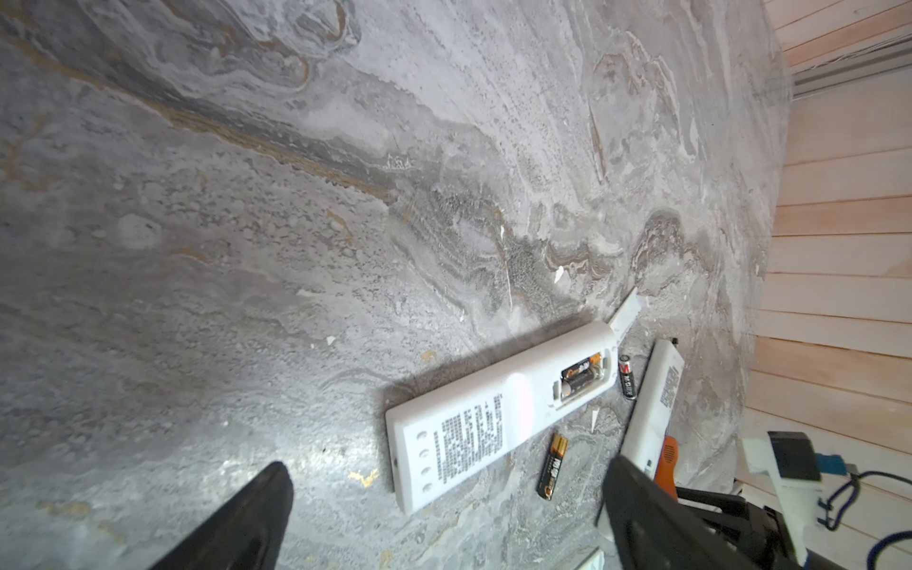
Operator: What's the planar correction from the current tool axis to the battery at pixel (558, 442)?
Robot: 8.6cm to the right, 11.1cm down
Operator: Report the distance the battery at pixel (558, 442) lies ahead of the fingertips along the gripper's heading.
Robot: 10.5cm
